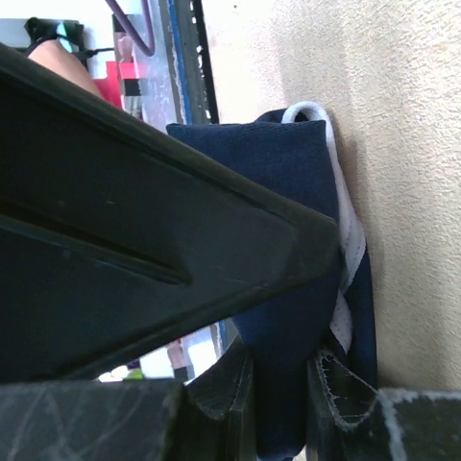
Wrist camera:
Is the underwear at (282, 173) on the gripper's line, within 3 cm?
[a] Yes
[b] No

b

